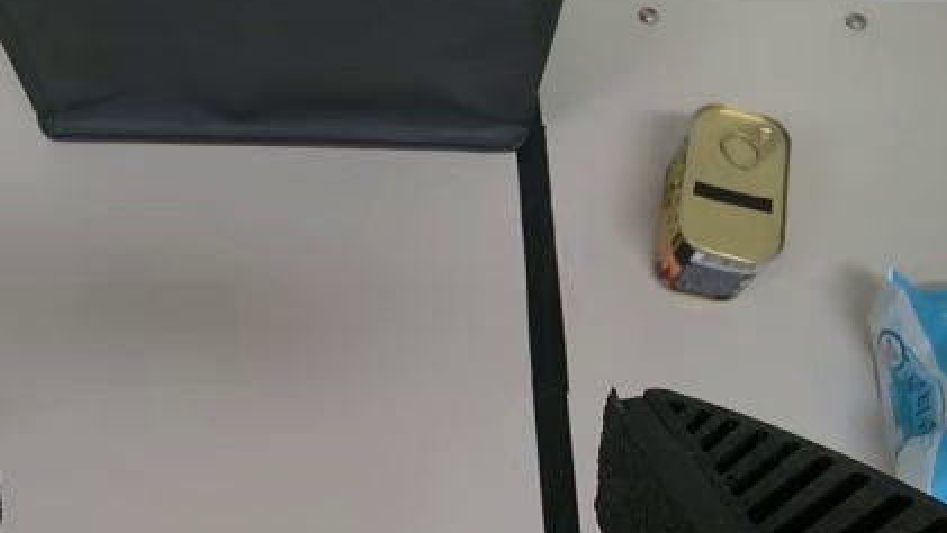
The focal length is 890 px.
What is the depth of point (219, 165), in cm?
52.9
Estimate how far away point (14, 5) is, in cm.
44.6
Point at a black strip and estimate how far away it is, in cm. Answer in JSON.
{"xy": [536, 277], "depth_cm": 50.2}
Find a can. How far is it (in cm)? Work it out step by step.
Position in the image: (727, 181)
Opposite edges: (716, 298), (732, 108)
Apparent size = sqrt((732 - 716)**2 + (298 - 108)**2) = 191 px
Actual size ~ 10.9 cm
Distance from the camera = focal length * actual size / apparent size = 890 * 10.9 / 191 = 50.8 cm
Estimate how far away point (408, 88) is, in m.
0.496
